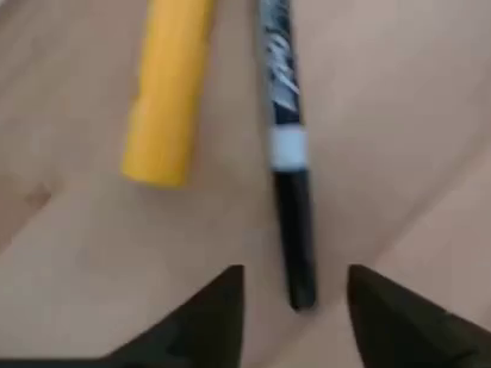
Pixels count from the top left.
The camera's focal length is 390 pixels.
Which way must you shift to be aligned with the yellow marker at pixel (168,95): left or right? Reply in plain English. Relative to my fingers, the yellow marker at pixel (168,95) is on my left.
Check the wrist cam and decide if the hand goes up or down to aim at the black marker at pixel (287,179). Reply in plain English. The gripper, to aim squarely at the black marker at pixel (287,179), must move in the image up.
What's the remaining forward stroke to the yellow marker at pixel (168,95)? Reply in plain English. Projected onto the approach axis, the distance from the fingertips to the yellow marker at pixel (168,95) comes to 0.014 m.
Check the wrist cam and decide if the hand goes up or down to aim at the yellow marker at pixel (168,95). Reply in plain English. Going by the hand-eye camera, the hand must shift toward the yellow marker at pixel (168,95) up.
Along the gripper's pointing direction, would the black marker at pixel (287,179) lie beyond a 0.008 m advance? Yes or no? yes
